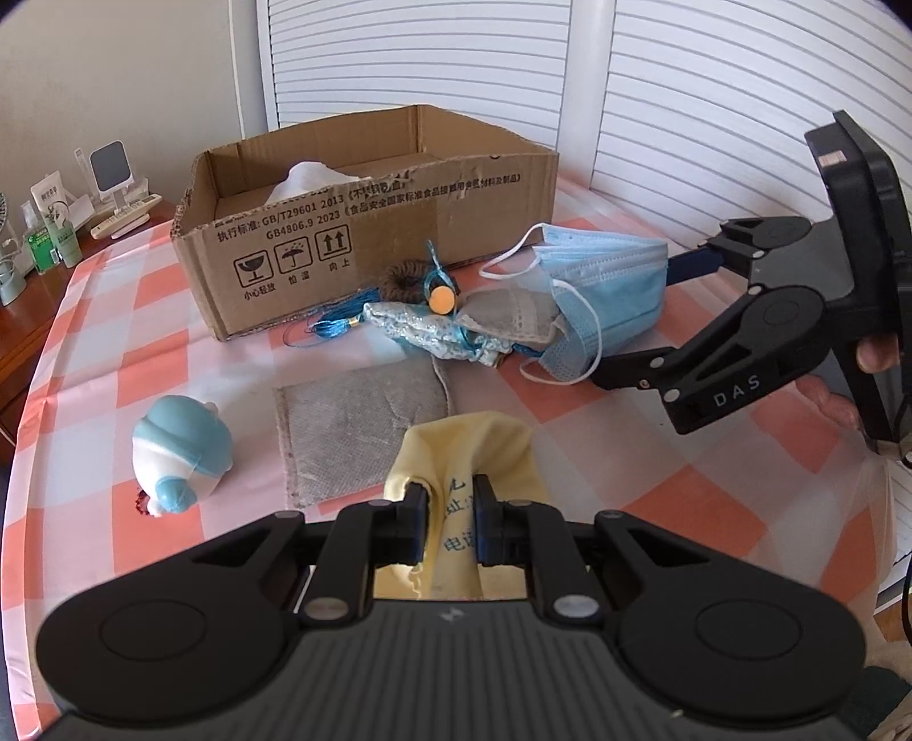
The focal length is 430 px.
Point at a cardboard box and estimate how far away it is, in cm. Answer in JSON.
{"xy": [463, 183], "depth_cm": 24.3}
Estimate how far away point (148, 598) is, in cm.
5.1
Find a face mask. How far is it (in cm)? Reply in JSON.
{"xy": [606, 279], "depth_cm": 21.4}
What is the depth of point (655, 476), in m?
0.179
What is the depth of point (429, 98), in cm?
54.9
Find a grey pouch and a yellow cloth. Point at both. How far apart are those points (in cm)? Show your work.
Grey pouch: pixel (343, 426), depth ≈ 18.0 cm
Yellow cloth: pixel (442, 454), depth ≈ 14.7 cm
Difference in the image plane ≈ 4.4 cm
Depth difference = 18.0 - 14.7 = 3.3 cm
Straight-line distance = sqrt(difference in the image plane^2 + depth difference^2) = sqrt(4.4^2 + 3.3^2) = 5.5 cm
